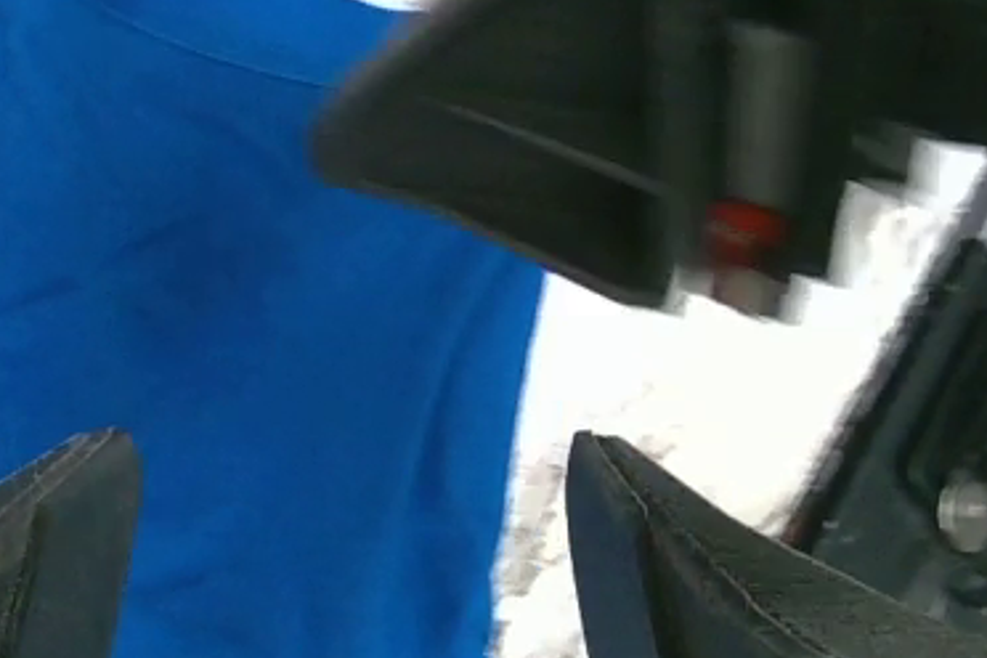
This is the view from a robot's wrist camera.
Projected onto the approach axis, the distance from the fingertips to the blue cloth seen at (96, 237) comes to 8.9 centimetres.
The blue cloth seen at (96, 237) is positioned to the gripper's left.
